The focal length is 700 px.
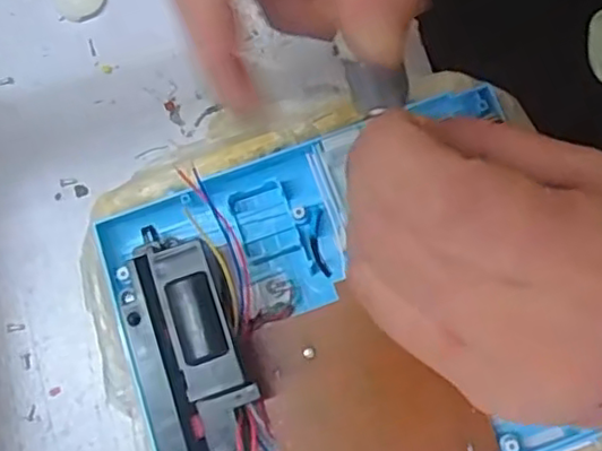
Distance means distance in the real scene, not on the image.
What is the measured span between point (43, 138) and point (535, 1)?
0.852 ft

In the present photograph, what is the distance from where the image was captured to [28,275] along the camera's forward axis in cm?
30.9

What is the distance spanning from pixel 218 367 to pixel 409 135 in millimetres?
114

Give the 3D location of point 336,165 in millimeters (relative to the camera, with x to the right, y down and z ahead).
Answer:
(14, -23, 268)

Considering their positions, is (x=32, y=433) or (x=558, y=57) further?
(x=558, y=57)

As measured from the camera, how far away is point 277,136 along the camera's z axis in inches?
10.71

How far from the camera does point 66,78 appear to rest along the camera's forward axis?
1.058ft

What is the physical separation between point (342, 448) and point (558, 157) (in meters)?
0.127

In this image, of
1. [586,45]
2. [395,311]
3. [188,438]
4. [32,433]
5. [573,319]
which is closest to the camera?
[573,319]

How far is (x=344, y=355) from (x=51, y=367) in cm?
12.7

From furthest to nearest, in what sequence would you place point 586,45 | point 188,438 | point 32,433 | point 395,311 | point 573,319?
point 586,45 → point 32,433 → point 188,438 → point 395,311 → point 573,319

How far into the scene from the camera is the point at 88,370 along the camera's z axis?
11.92 inches

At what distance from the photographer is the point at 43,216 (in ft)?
1.027

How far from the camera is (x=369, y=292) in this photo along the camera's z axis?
190 mm

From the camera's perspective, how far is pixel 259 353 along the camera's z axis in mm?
263

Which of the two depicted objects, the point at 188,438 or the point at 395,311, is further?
the point at 188,438

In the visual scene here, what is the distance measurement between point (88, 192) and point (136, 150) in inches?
1.09

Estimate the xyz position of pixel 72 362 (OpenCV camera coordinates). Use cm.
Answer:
(-9.5, 5.6, 30.3)

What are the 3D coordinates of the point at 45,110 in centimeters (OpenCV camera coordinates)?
(-11.8, -5.4, 32.0)

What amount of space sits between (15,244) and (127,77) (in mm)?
89

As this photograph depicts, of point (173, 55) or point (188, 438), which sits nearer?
point (188, 438)

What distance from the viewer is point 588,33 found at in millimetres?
351

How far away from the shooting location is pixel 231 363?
0.237m
